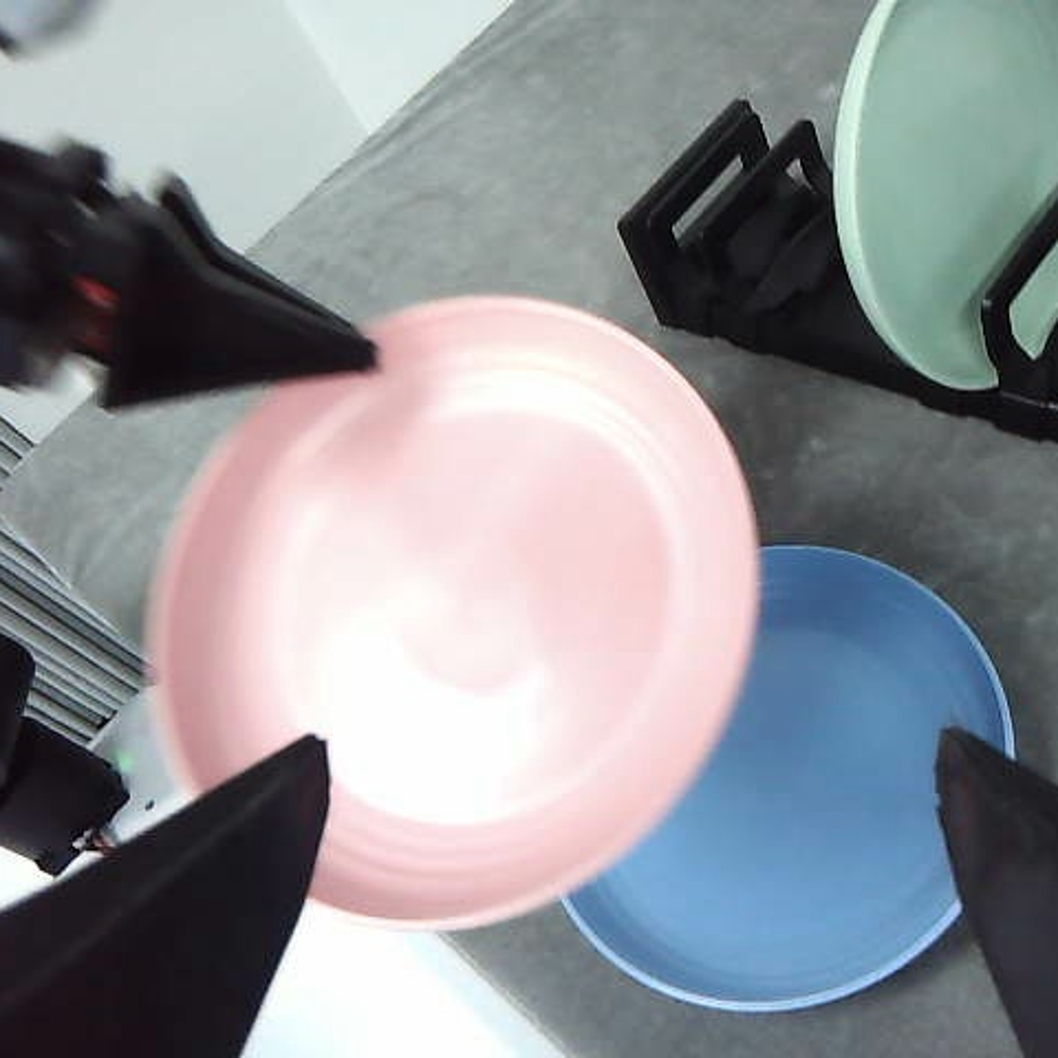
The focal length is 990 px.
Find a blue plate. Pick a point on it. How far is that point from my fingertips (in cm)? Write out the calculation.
Where the fingertips would meet: pixel (640, 764), depth ≈ 12.3 cm
Blue plate: pixel (794, 880), depth ≈ 39.0 cm
Ahead = object depth - fingertip depth = 39.0 - 12.3 = 26.7 cm
Right of the fingertips ≈ 6.2 cm
Down from the fingertips ≈ 10.9 cm
Straight-line distance = sqrt(ahead^2 + right^2 + down^2) = sqrt(26.7^2 + 6.2^2 + 10.9^2) = 29.5 cm
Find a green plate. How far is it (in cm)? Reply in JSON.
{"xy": [979, 100], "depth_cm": 45.6}
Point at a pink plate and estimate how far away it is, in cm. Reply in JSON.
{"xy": [466, 563], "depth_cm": 34.7}
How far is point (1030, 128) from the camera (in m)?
0.481
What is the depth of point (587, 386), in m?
0.340
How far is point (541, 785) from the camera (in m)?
0.311
